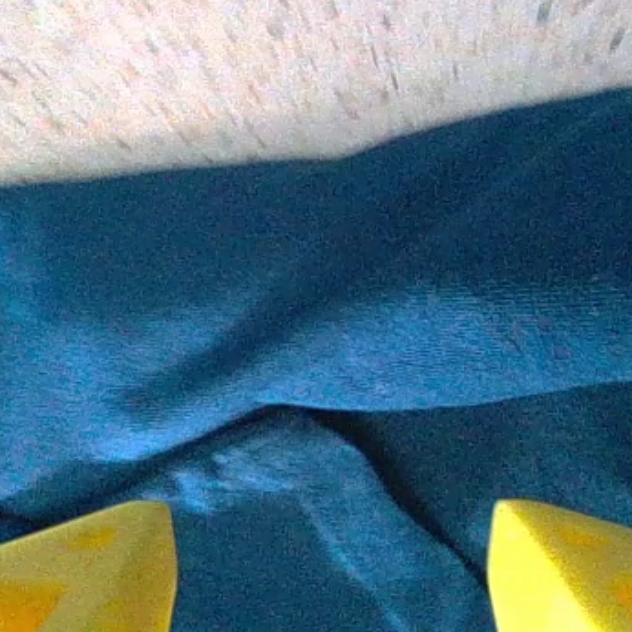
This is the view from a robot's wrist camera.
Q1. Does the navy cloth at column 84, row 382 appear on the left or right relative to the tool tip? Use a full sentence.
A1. To line up with the navy cloth, the gripper must shift left.

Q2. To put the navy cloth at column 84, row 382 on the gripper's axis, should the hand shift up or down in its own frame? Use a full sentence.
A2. For pointing at the navy cloth at column 84, row 382, the required vertical shift in the gripper's own frame is down.

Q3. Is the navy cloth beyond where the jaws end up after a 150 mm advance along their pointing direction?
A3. no

